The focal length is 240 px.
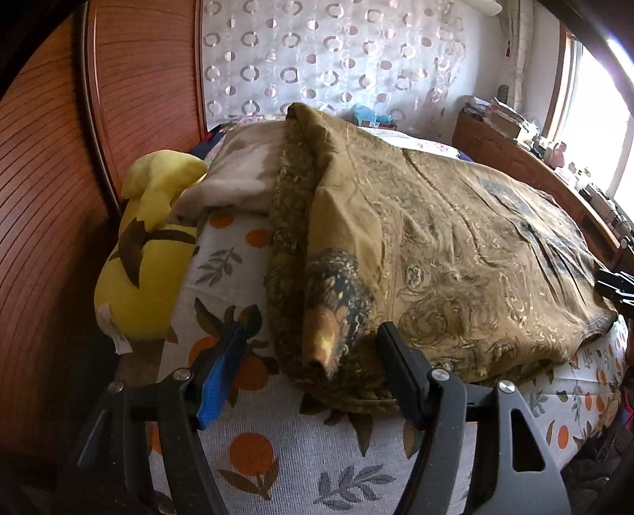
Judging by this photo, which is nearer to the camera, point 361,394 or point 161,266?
point 361,394

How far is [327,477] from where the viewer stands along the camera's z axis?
3.00 inches

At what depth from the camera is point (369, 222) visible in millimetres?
143

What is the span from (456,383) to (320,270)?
0.071m

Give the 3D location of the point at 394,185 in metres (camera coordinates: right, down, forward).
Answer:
(0.077, -0.077, 0.208)

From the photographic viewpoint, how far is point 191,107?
2.574ft

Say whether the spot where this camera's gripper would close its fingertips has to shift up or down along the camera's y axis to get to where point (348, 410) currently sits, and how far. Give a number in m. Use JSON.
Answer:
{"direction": "down", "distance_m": 0.027}

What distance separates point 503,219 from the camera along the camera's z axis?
0.215 meters

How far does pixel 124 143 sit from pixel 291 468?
0.742 m

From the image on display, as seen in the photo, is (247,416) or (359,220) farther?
(359,220)

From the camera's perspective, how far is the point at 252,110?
1607mm

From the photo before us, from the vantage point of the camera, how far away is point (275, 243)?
0.468ft

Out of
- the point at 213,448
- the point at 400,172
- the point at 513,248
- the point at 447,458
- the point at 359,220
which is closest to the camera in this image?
the point at 447,458

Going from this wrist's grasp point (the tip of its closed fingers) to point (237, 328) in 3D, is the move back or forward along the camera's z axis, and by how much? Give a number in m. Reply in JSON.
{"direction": "back", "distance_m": 0.029}

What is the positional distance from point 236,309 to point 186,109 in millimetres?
1017

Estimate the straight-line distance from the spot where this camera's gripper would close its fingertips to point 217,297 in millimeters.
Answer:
55

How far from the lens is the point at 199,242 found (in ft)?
0.521

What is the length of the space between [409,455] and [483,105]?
2.398 m

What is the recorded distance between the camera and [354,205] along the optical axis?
0.146 meters

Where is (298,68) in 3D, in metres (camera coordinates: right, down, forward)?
(-0.085, -1.484, 1.380)

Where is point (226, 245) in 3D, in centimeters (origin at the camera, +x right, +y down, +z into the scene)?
(-5.5, -1.6, 15.7)

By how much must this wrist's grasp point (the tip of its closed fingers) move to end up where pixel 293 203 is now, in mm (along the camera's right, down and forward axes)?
(-11, -78, 31)

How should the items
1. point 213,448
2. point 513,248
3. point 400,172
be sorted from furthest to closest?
point 400,172 → point 513,248 → point 213,448

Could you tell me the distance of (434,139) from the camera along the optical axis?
179.3 centimetres

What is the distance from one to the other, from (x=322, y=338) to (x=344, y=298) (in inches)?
0.83

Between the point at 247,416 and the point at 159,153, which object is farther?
the point at 159,153

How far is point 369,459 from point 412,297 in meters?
0.091
